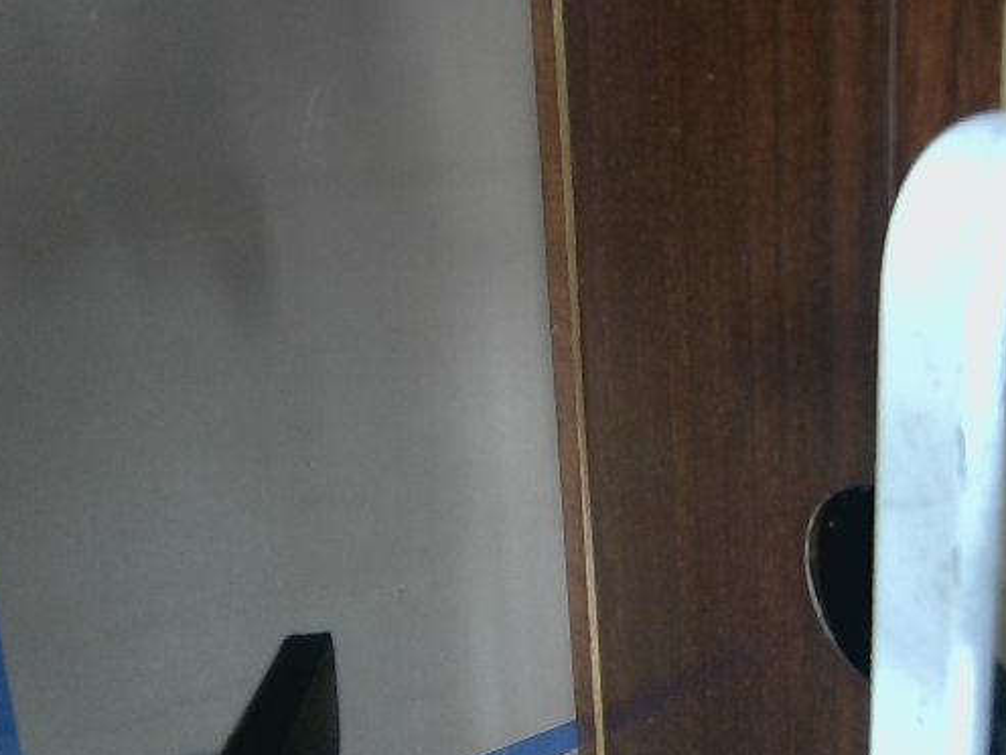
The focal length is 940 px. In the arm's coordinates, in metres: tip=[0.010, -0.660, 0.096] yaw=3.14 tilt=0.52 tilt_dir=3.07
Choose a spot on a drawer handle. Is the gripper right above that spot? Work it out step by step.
Drawer handle: pixel (933, 429)
Spot straight below the gripper: (404, 487)
Error right in the image ≈ 0.008 m
Error up in the image ≈ 0.050 m
Image right, in the arm's axes = (cos(yaw), sin(yaw)) = (cos(3.14), sin(3.14)) = (-1.000, 0.002)
Image up, in the arm's axes = (-sin(yaw), cos(yaw)) = (-0.002, -1.000)
Move = error right × image right + error up × image up = 0.008 × (-1.000, 0.002) + 0.050 × (-0.002, -1.000) = (-0.008, -0.050) m
Target = tip + move = (0.010, -0.660) + (-0.008, -0.050) = (0.002, -0.710) m
Length of the move = √((-0.008)² + (-0.050)²) = 0.051 m
Lined up (within 0.02 m)? 0.051 ≥ 0.02, so no
